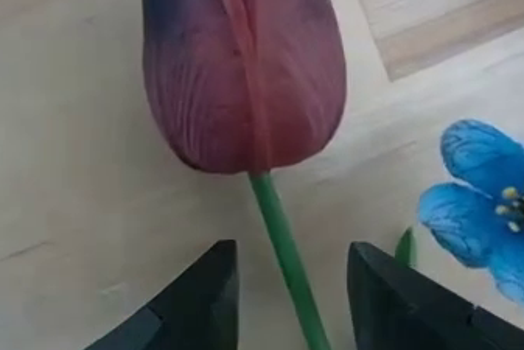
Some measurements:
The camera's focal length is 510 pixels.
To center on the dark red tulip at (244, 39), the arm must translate left.
